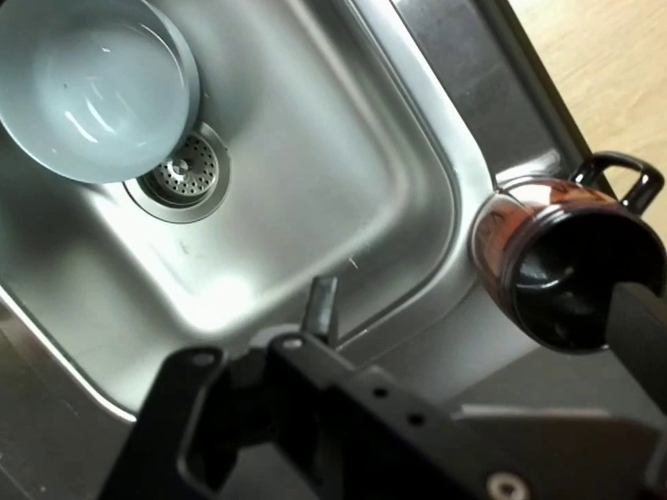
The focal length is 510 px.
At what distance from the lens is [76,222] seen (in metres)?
0.544

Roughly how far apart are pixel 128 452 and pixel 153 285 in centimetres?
49.4

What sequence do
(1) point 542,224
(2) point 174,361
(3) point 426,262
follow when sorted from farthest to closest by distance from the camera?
1. (3) point 426,262
2. (1) point 542,224
3. (2) point 174,361

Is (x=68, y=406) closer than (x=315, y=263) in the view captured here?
Yes

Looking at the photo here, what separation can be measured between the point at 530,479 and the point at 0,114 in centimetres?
53.5

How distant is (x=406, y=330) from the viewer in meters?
0.398

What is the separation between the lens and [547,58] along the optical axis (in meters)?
0.335

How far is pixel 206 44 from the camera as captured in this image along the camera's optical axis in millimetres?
495

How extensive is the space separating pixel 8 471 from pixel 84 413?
0.446 feet

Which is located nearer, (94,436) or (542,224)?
(542,224)

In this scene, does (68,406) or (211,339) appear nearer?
(68,406)

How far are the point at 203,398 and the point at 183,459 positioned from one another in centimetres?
1.5

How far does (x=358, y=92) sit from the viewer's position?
1.595 feet

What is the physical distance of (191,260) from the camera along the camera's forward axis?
54.9 cm

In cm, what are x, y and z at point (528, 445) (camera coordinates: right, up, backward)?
(3.4, -3.4, -8.7)

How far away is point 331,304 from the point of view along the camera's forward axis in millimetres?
138

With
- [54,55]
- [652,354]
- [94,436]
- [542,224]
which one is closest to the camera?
[652,354]

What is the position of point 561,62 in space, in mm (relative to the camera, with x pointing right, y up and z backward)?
(154, 126, -335)

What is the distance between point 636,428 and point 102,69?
21.34 inches

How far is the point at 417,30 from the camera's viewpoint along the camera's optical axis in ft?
1.116

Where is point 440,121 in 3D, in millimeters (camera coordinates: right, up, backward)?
(74, 90, -351)

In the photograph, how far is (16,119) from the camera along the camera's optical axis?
482 millimetres

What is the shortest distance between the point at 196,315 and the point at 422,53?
359 mm
